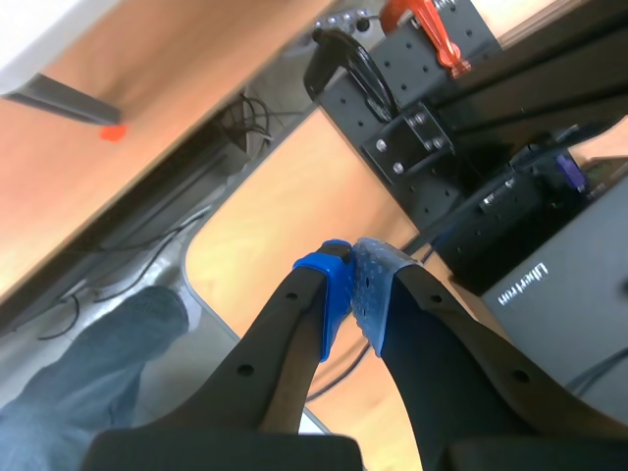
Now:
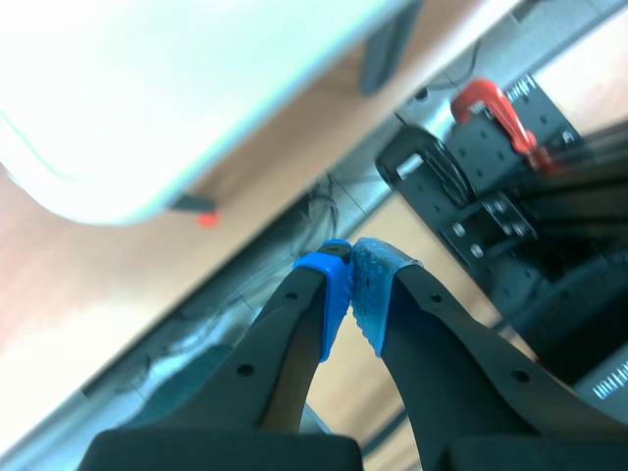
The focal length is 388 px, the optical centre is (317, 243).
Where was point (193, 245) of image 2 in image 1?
[98, 163]
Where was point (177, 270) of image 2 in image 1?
[80, 191]
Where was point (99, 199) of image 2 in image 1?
out of view
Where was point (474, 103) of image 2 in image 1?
[401, 13]
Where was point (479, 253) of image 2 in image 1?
[400, 170]
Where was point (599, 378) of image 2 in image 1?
[504, 288]
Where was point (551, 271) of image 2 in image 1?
[468, 188]
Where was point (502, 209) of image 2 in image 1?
[422, 121]
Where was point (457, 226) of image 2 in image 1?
[380, 142]
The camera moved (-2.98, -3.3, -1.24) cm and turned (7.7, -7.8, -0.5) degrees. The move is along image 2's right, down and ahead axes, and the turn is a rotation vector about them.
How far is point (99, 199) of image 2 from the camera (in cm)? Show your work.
In image 1: out of view, so can't triangulate
Depth ~ 22.2 cm
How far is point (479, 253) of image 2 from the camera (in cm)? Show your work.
In image 1: (400, 170)
Lens distortion: small
Without the rotation = (400, 170) rotated by (-7.7, 7.8, 0.5) degrees = (456, 222)
Shift in y = 222 - 253 = -31 px
Pixels from centre = 222 - 243 = -21 px
Depth = (focal length * move down - pixels from centre * move ahead) / shift = (388 * (-3.3) - (-21) * (-1.24)) / (-31) = (-1280.4 - 26.04) / (-31) = -1306.44 / (-31) = 42.1 cm
